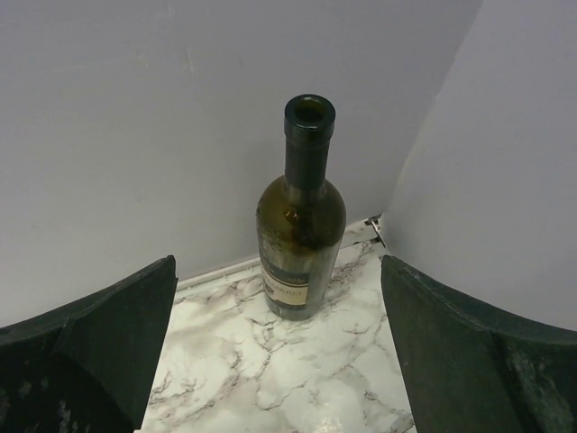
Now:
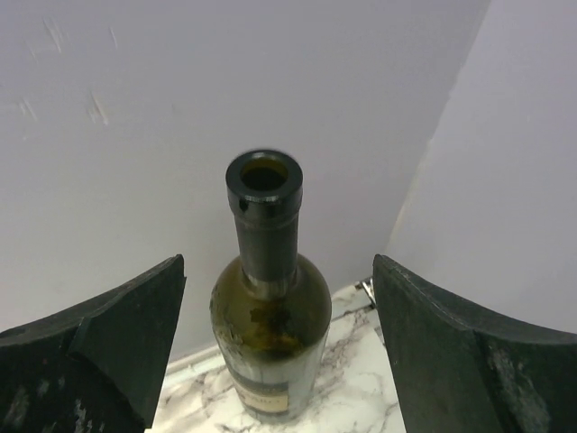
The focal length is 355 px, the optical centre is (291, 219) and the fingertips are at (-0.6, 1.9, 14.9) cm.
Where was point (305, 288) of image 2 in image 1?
[328, 201]
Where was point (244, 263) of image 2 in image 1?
[288, 175]
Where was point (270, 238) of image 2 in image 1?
[309, 156]
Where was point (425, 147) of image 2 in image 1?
[432, 101]
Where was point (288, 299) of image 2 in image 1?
[316, 206]
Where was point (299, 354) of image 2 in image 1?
[320, 251]
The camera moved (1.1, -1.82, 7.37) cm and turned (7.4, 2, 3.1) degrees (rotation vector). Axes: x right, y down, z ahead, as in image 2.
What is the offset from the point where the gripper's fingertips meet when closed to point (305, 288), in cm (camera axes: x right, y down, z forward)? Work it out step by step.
Match in image 1: (328, 201)
Lens distortion: small
With the camera's turn undone = (328, 201) rotated by (-7.4, -2, -3.1) degrees = (316, 245)
Shift in y = 245 - 288 = -43 px
Pixels from centre = 245 - 219 = 26 px
Depth = (focal length × move down - pixels from centre × move ahead) / shift = (355 × (-1.82) - 26 × 7.37) / (-43) = (-646.1 - 191.62) / (-43) = -837.72 / (-43) = 19.5 cm
Right of the camera = (x - centre x) × depth / focal length = (305 - 291) × 19.5 / 355 = 0.8 cm
Down from the camera = (y - centre y) × depth / focal length = (288 - 219) × 19.5 / 355 = 3.8 cm
Offset = (right, down, depth) - fingertips = (0.8, 3.8, 19.5) - (-0.6, 1.9, 14.9) = (1.4, 1.9, 4.6) cm
If I closed now, would that point be between the fingertips? no
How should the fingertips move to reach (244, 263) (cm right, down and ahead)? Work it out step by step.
Match in image 1: (288, 175)
Lens distortion: small
With the camera's turn undone = (288, 175) rotated by (-7.4, -2, -3.1) degrees = (275, 222)
Shift in y = 222 - 263 = -41 px
Pixels from centre = 222 - 219 = 3 px
Depth = (focal length × move down - pixels from centre × move ahead) / shift = (355 × (-1.82) - 3 × 7.37) / (-41) = (-646.1 - 22.11) / (-41) = -668.21 / (-41) = 16.3 cm
Right of the camera = (x - centre x) × depth / focal length = (244 - 291) × 16.3 / 355 = -2.2 cm
Down from the camera = (y - centre y) × depth / focal length = (263 - 219) × 16.3 / 355 = 2.0 cm
Offset = (right, down, depth) - fingertips = (-2.2, 2.0, 16.3) - (-0.6, 1.9, 14.9) = (-1.6, 0.1, 1.4) cm
If I closed now, would that point be between the fingertips? maybe
